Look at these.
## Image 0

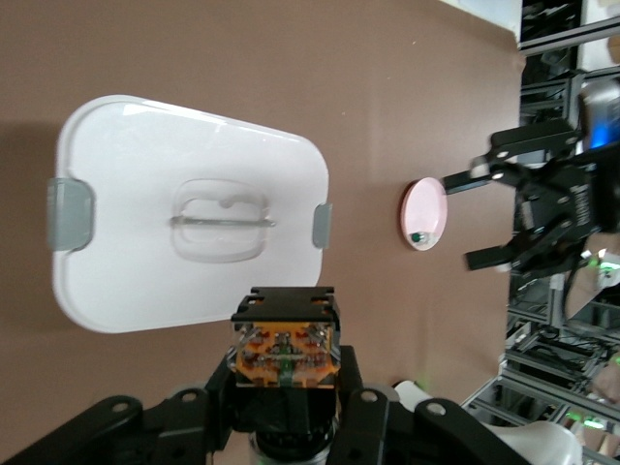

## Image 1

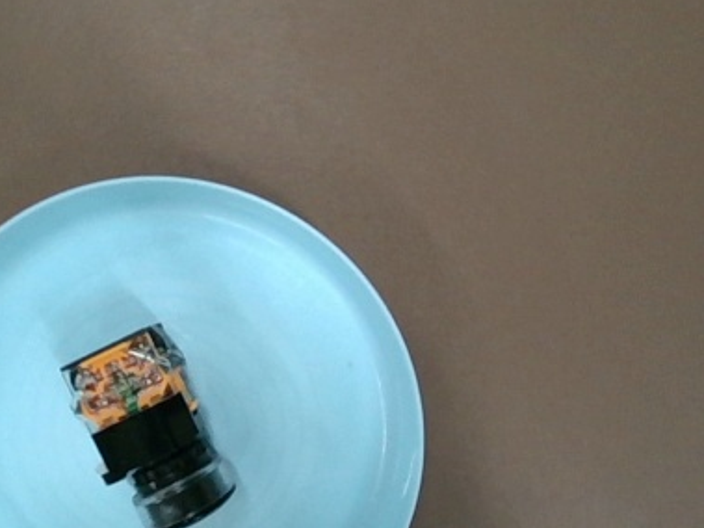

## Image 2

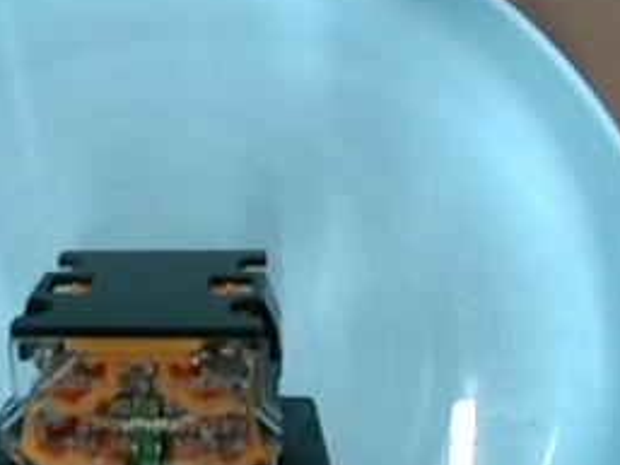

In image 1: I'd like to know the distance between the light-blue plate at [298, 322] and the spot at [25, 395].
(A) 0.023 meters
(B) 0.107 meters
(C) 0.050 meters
(B) 0.107 meters

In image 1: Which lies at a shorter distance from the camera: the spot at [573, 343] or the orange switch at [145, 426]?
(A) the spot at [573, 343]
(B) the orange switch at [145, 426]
(B) the orange switch at [145, 426]

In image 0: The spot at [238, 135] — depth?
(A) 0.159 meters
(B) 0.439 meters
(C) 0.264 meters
(B) 0.439 meters

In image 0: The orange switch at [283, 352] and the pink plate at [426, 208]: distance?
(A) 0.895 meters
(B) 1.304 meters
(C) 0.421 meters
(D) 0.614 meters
(A) 0.895 meters

